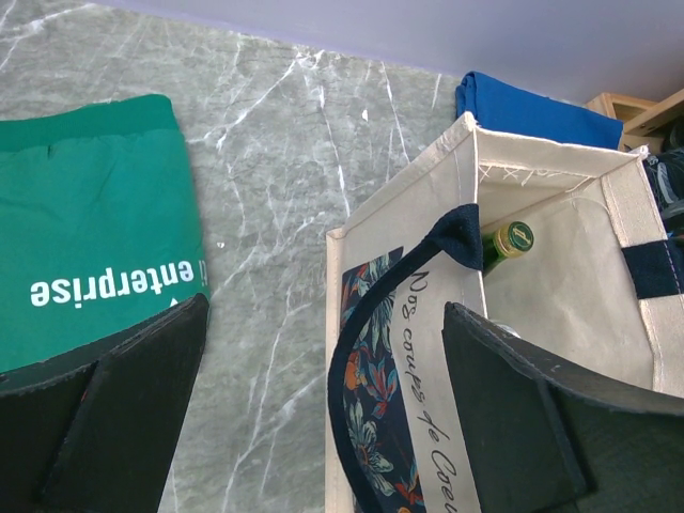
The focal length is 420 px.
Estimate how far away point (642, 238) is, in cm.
28.3
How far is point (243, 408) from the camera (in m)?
0.404
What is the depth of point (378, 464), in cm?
32.4
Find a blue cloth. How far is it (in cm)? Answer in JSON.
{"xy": [502, 107], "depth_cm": 57.1}
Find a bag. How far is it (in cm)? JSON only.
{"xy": [592, 296], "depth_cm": 31.5}
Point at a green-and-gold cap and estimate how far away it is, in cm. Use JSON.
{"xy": [514, 239], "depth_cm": 32.6}
